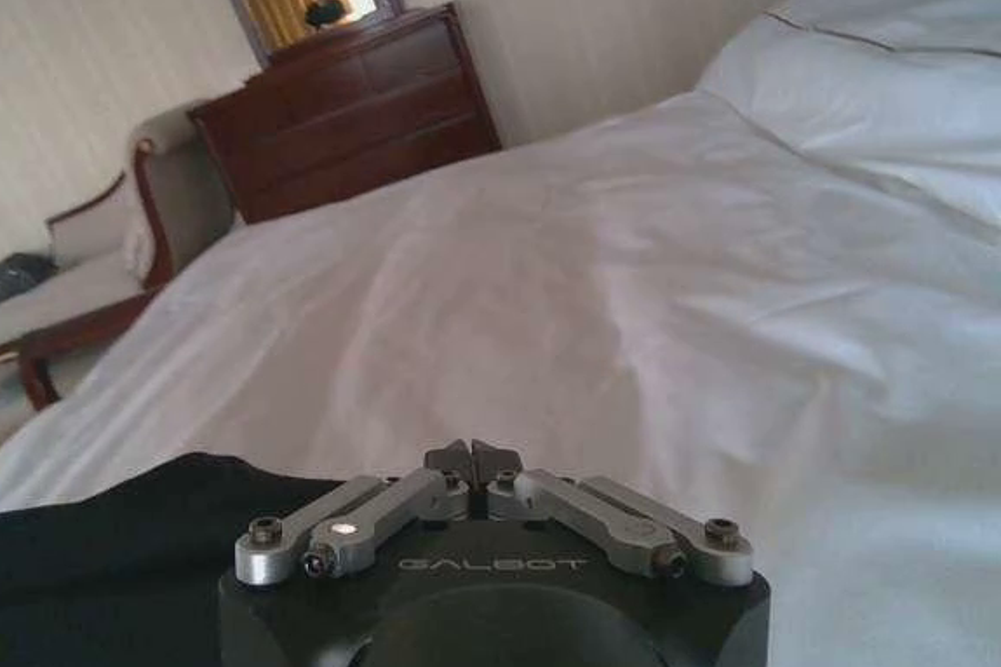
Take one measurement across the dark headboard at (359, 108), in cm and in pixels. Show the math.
Actual size ≈ 111.1 cm
Edges: (214, 155), (475, 71)
Apparent size = √((475 - 214)² + (155 - 71)²) = 274 px
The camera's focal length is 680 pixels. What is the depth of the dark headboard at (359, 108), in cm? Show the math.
Depth = focal length · actual size / apparent size = 680 · 111.1 / 274 = 275.7 cm
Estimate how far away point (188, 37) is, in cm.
304.9
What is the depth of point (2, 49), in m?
3.14
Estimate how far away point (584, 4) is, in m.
2.87
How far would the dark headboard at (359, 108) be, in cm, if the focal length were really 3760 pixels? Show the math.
Depth = focal length · actual size / apparent size = 3760 · 111.1 / 274 = 1524.6 cm
